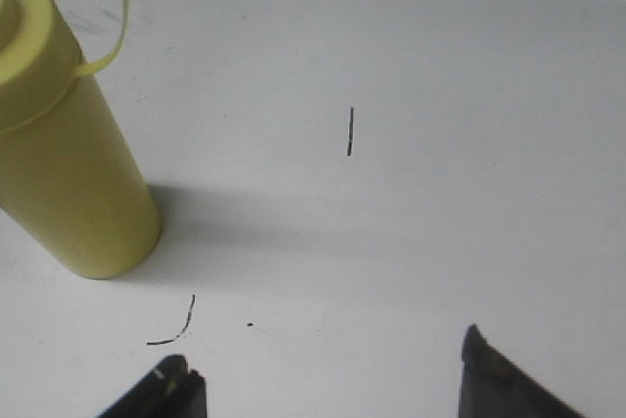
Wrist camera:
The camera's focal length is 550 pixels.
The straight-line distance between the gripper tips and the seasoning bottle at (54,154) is 153mm.
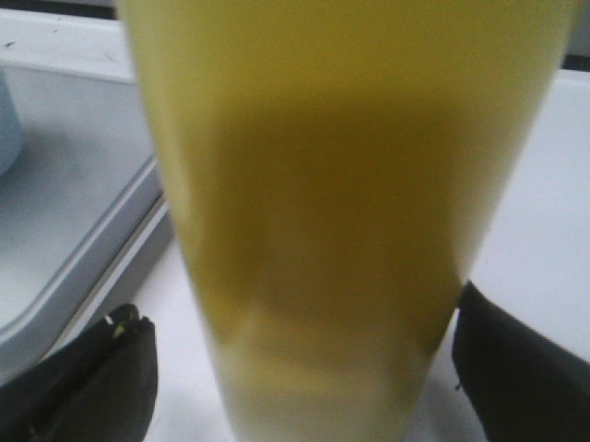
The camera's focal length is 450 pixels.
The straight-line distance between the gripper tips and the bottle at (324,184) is 63mm.
